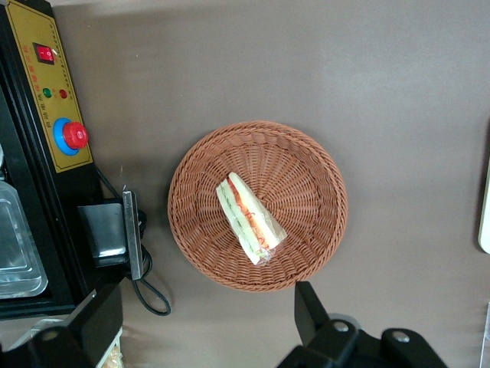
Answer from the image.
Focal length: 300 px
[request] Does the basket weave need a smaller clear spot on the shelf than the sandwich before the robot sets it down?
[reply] no
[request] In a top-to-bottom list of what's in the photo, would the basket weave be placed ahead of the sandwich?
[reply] yes
